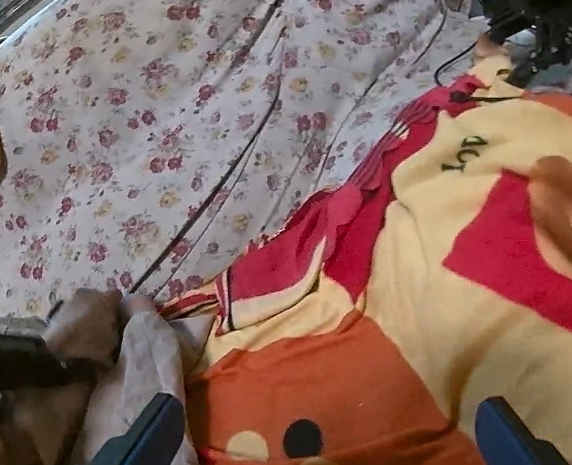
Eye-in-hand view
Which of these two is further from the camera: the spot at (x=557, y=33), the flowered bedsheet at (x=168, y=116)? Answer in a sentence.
Between the flowered bedsheet at (x=168, y=116) and the spot at (x=557, y=33), the one that lies farther from the camera is the flowered bedsheet at (x=168, y=116).
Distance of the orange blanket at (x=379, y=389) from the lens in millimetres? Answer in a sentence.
Along the camera's viewing axis, the orange blanket at (x=379, y=389) is 229 mm out.
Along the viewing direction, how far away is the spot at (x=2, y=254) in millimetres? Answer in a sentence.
The spot at (x=2, y=254) sits 492 mm from the camera.
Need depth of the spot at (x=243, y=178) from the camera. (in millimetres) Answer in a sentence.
The distance from the camera to the spot at (x=243, y=178) is 476 mm.
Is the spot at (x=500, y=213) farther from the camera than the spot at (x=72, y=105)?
Nope
